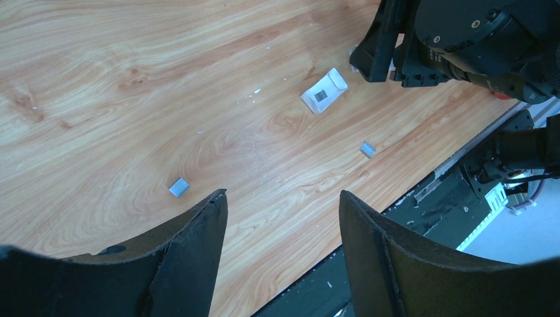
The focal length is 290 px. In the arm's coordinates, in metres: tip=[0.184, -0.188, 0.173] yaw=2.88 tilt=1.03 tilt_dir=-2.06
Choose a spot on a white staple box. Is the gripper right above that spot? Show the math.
White staple box: at (324, 90)
Spot straight below the gripper: (226, 191)
Gap right in the image: about 0.111 m
Gap up in the image: about 0.123 m
Image right, in the arm's axes = (cos(yaw), sin(yaw)) = (cos(2.88), sin(2.88)) = (-0.966, 0.259)
Image up, in the arm's axes = (-sin(yaw), cos(yaw)) = (-0.259, -0.966)
Move = gap right * image right + gap up * image up = 0.111 * (-0.966, 0.259) + 0.123 * (-0.259, -0.966) = (-0.139, -0.090) m
Goal = tip + move = (0.184, -0.188) + (-0.139, -0.090) = (0.045, -0.278) m
Length of the move = sqrt((-0.139)^2 + (-0.090)^2) = 0.166 m
Lined up (within 0.02 m)? 0.166 >= 0.02, so no
